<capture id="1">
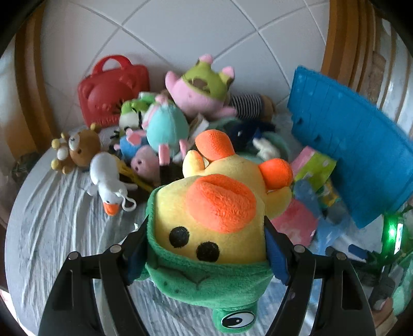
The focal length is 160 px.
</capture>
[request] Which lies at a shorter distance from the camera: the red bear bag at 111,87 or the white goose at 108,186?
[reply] the white goose
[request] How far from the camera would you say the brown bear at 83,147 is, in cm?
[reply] 34.7 centimeters
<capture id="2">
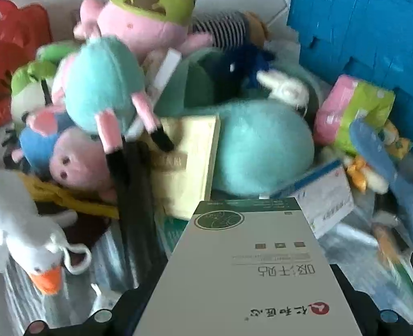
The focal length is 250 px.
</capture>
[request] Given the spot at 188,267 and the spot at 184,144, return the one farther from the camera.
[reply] the spot at 184,144
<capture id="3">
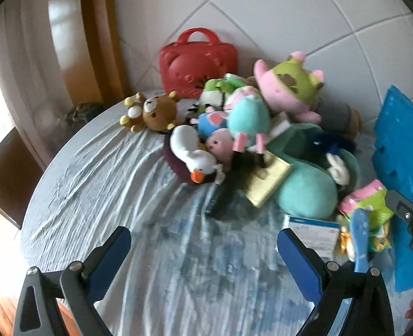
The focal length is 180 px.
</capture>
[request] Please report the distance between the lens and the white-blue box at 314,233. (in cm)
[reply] 26.9 centimeters
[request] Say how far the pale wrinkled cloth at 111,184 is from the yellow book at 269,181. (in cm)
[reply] 36.6 centimeters
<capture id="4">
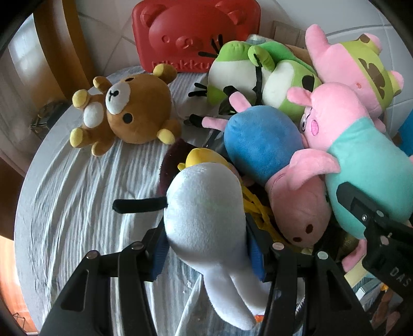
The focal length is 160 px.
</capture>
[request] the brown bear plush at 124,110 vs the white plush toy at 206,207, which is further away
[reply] the brown bear plush
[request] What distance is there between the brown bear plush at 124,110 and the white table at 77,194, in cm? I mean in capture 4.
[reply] 16.3 centimeters
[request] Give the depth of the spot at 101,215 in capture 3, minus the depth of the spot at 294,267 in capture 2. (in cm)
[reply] 24.8 centimeters
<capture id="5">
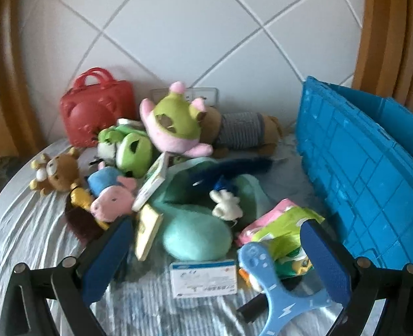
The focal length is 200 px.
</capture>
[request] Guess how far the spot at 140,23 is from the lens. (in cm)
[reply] 56.2 centimeters
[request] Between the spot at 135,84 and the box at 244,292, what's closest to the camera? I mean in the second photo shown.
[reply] the box at 244,292
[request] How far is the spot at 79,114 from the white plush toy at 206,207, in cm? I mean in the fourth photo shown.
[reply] 44.2 centimeters
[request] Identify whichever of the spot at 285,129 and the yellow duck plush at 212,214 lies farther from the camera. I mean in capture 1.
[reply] the spot at 285,129
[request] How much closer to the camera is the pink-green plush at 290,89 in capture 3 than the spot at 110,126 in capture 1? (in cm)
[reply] 17.6 centimeters
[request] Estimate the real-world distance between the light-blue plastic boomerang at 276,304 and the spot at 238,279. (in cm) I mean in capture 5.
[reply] 9.2 centimeters
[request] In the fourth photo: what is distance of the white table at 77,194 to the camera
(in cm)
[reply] 20.5 centimeters
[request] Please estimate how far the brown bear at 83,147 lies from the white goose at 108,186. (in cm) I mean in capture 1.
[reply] 25.9 centimeters
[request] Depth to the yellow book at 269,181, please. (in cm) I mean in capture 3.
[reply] 31.5 centimeters
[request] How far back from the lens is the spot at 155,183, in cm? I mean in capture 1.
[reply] 31.7 centimeters
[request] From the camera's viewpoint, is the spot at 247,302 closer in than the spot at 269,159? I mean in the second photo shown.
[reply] yes
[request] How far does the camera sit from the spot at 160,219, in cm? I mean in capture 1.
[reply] 9.1 centimeters
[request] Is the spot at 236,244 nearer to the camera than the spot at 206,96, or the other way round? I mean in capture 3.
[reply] the spot at 236,244
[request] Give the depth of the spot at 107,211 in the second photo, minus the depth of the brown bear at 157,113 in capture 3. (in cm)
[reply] -24.6 centimeters
